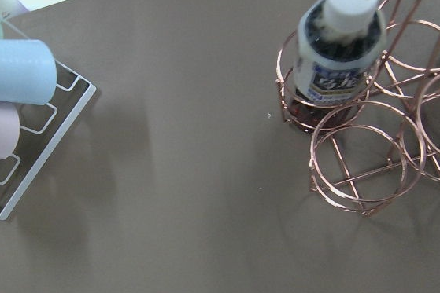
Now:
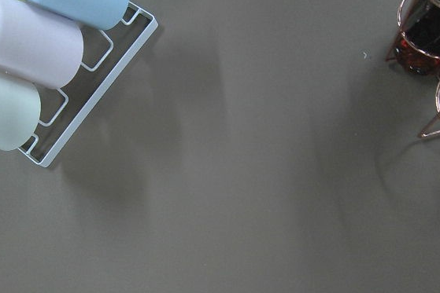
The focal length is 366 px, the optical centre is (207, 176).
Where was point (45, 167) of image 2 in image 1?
[3, 220]
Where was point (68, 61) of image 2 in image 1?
[6, 140]
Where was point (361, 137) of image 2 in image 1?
[265, 189]
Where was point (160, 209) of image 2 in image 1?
[98, 256]
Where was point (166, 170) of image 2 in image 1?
[103, 222]
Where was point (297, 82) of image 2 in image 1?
[213, 140]
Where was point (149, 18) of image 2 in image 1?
[88, 83]
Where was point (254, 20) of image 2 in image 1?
[177, 83]
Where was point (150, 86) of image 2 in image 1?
[90, 145]
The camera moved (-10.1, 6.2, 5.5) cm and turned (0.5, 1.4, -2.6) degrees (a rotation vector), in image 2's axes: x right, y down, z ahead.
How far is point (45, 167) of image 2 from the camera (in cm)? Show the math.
Same point in image 1: (3, 220)
Lens distortion: small
With the camera's turn undone = (3, 220) rotated by (-0.5, -1.4, 2.6) degrees = (-11, 214)
Parallax in x = -11 - 45 = -56 px
Pixels from centre = -11 - 207 = -218 px
Depth = (focal length × move right - pixels from centre × move ahead) / parallax = (366 × (-10.1) - (-218) × 5.5) / (-56) = (-3696.6 - (-1199)) / (-56) = -2497.6 / (-56) = 44.6 cm
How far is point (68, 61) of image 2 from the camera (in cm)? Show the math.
Same point in image 1: (6, 140)
Lens distortion: small
With the camera's turn undone = (6, 140) rotated by (-0.5, -1.4, 2.6) degrees = (-4, 133)
Parallax in x = -4 - 68 = -72 px
Pixels from centre = -4 - 207 = -211 px
Depth = (focal length × move right - pixels from centre × move ahead) / parallax = (366 × (-10.1) - (-211) × 5.5) / (-72) = (-3696.6 - (-1160.5)) / (-72) = -2536.1 / (-72) = 35.2 cm
